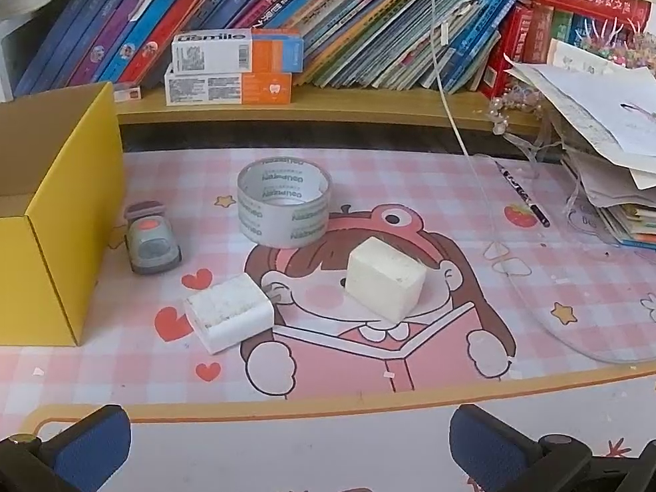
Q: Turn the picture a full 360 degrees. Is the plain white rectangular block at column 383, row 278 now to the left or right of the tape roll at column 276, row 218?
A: Right
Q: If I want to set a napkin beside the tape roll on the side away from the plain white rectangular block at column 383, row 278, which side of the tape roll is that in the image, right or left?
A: Left
